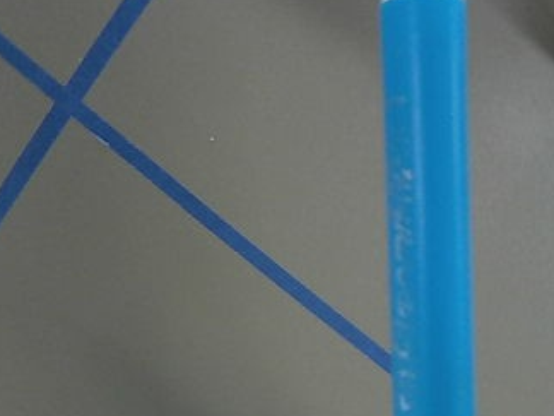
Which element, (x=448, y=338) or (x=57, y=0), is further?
(x=57, y=0)

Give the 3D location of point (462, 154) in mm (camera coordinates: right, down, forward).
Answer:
(30, -9, 127)

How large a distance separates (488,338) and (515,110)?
0.404 ft

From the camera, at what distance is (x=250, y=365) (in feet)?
1.471

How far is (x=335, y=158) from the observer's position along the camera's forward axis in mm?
384

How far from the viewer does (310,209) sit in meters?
0.399

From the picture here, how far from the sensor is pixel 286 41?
36.8 cm

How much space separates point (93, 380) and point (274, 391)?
112mm

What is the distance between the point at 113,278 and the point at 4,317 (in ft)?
0.260

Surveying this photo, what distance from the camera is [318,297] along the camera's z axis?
0.418 meters

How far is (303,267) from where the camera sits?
0.413 metres

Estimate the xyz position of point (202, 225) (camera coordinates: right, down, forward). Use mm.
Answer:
(-38, 9, 419)

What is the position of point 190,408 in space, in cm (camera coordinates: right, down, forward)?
(-5.1, 11.9, 47.3)

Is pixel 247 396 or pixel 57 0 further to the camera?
pixel 247 396

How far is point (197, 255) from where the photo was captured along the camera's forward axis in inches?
16.85

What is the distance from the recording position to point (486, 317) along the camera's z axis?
1.298ft

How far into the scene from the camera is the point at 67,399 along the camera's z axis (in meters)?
0.495

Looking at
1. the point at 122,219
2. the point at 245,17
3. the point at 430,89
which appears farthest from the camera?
the point at 122,219

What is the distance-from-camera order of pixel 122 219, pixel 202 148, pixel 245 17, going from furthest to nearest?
1. pixel 122 219
2. pixel 202 148
3. pixel 245 17

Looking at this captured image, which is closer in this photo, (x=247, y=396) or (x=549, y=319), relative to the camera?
(x=549, y=319)

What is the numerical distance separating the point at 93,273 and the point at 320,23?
192 millimetres

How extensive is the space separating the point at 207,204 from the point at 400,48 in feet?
0.962

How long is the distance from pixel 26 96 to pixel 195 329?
0.150 m
